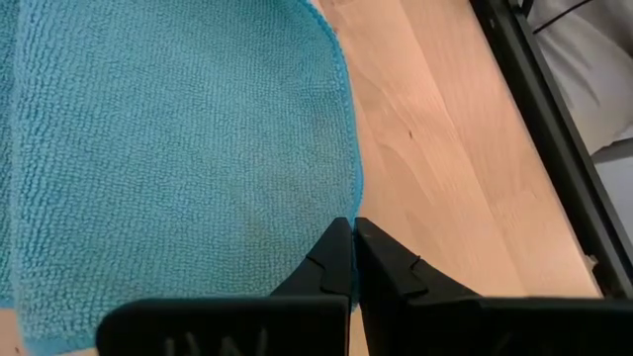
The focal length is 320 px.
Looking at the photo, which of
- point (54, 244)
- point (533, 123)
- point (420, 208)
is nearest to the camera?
point (54, 244)

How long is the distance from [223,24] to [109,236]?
0.104m

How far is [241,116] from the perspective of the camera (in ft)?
0.469

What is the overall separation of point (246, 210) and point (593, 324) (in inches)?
4.62

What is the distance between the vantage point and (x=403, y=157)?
0.541 feet

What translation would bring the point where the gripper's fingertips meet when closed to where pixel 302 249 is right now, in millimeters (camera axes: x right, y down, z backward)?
(-17, 10, -27)

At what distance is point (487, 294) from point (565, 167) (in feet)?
0.299

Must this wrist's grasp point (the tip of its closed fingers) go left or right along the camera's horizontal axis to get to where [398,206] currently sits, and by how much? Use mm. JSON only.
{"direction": "right", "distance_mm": 29}

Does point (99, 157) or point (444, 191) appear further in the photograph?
point (444, 191)

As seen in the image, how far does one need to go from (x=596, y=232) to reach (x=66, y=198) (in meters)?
0.261

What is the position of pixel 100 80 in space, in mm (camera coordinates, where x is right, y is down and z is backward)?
(-90, -42, -131)

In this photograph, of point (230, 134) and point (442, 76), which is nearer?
point (230, 134)

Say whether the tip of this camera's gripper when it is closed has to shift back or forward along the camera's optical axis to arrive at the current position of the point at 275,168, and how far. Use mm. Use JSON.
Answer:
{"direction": "forward", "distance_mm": 32}

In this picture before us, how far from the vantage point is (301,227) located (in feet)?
0.455

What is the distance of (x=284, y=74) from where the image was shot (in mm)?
152

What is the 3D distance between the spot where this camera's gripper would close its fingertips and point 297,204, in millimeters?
38

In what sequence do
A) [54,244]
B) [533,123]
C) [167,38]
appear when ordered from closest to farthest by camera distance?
[54,244] → [167,38] → [533,123]

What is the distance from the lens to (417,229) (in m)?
0.158

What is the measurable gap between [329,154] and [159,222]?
3.04 inches

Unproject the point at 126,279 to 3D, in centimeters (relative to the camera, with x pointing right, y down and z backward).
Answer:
(-7.2, 3.7, -11.9)

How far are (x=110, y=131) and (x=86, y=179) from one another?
2.1cm

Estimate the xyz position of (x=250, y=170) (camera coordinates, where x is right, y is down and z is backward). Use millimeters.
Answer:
(-30, -5, -139)

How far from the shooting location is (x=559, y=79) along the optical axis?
489mm

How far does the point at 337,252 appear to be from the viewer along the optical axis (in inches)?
3.05

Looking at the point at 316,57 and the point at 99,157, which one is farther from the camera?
the point at 316,57

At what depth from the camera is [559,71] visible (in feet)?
1.615

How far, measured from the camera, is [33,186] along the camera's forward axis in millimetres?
117
